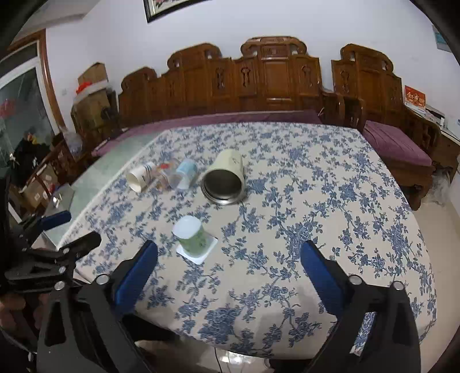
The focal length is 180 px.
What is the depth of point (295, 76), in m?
1.078
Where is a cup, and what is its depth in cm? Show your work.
Location: (189, 231)
Endpoints: (180, 243), (203, 228)
Span in the image = √((203 − 180)² + (243 − 228)²) = 27 px
Real span ≈ 4.5 cm
Depth = focal length × real span ÷ span in the image = 180 × 4.5 ÷ 27 = 30.0 cm
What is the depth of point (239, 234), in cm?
32.8
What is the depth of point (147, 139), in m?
0.854
